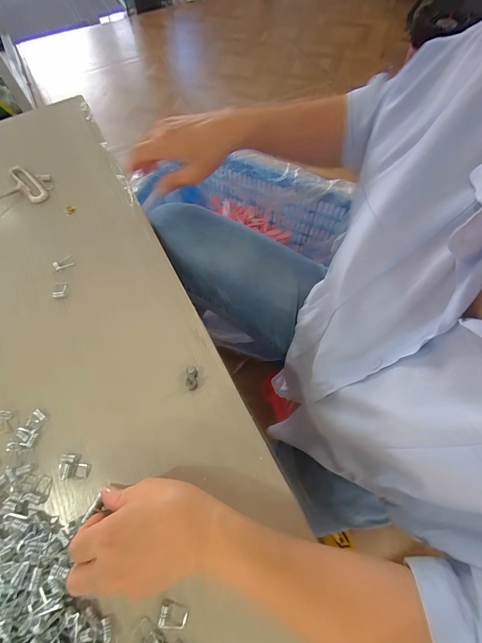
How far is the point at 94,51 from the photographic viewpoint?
179.3 cm

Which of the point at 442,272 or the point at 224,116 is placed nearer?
the point at 442,272

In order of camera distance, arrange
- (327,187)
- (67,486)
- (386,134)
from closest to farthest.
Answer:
(67,486) → (386,134) → (327,187)

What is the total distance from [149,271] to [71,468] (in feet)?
0.759

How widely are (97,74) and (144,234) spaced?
203.2cm

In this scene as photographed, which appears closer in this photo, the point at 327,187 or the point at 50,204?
the point at 50,204

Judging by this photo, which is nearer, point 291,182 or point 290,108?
point 290,108

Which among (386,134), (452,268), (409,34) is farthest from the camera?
(409,34)

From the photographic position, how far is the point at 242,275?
0.424 metres

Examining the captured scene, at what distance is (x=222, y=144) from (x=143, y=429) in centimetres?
30.8

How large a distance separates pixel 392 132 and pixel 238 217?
72.9 centimetres

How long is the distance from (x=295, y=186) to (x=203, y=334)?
0.723 meters

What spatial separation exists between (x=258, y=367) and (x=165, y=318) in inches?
28.91

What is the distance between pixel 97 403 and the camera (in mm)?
302

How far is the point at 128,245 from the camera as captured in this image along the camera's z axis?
0.381 m

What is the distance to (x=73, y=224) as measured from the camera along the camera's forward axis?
1.288 ft

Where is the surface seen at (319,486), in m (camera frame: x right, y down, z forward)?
(0.109, 0.231, 0.411)

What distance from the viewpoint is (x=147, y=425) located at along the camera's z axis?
0.294 metres

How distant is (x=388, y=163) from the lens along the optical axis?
297mm

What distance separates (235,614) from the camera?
0.244m

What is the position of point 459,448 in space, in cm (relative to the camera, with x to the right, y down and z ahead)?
(13.6, 8.0, 18.7)

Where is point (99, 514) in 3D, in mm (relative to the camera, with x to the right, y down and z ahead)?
(-127, 173, 257)

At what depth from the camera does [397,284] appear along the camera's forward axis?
0.808ft
